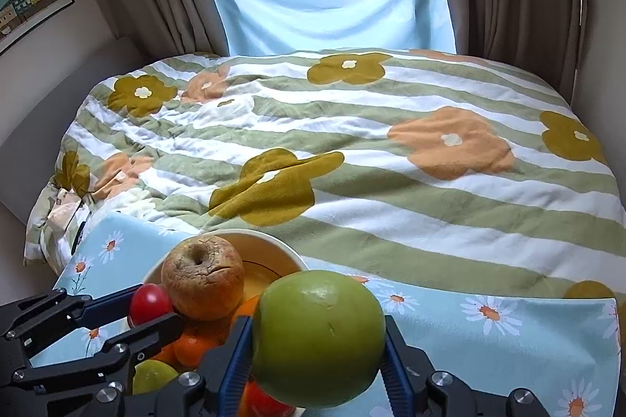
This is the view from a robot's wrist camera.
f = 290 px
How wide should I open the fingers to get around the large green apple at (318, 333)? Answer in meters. About 0.050 m
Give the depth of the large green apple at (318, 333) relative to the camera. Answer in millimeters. About 99 mm
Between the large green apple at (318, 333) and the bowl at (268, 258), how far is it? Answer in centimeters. About 16.3 cm
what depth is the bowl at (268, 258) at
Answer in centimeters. About 25.5 cm
